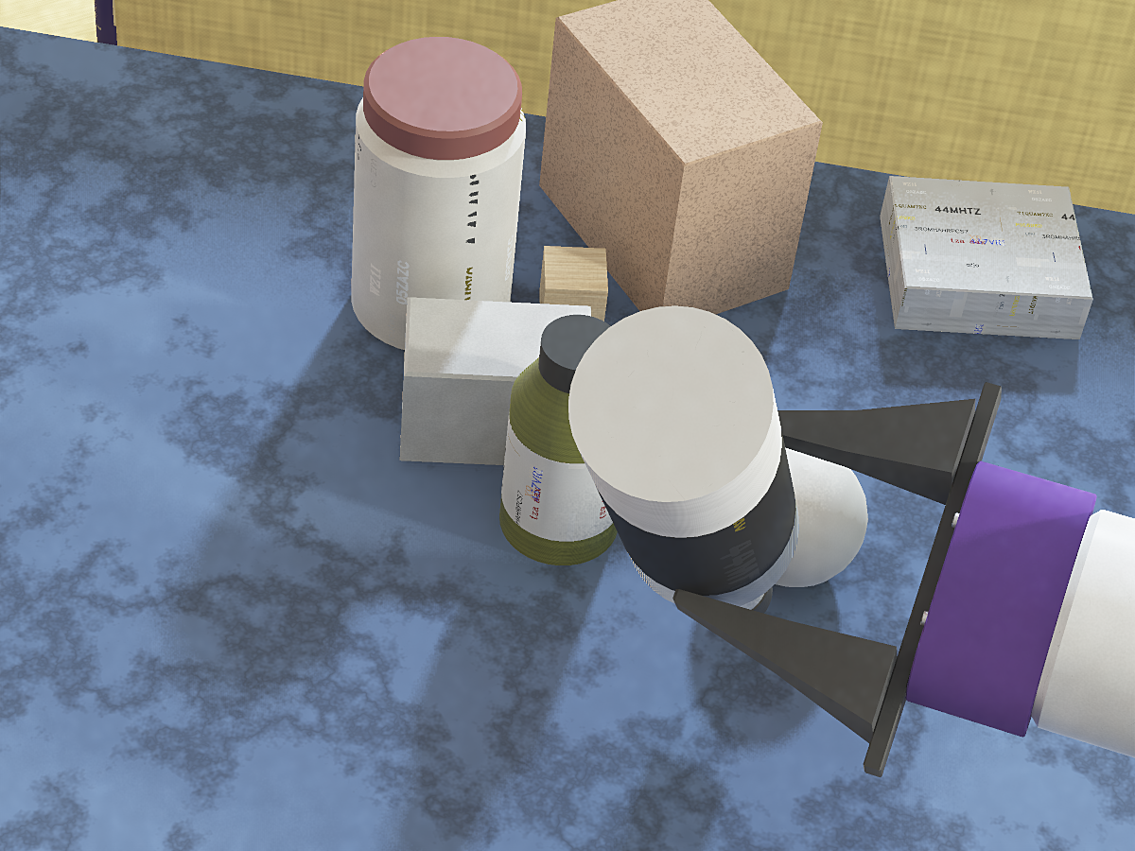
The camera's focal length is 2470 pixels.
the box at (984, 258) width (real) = 8.9cm.
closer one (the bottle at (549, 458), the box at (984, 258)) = The bottle.
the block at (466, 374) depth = 98.2cm.
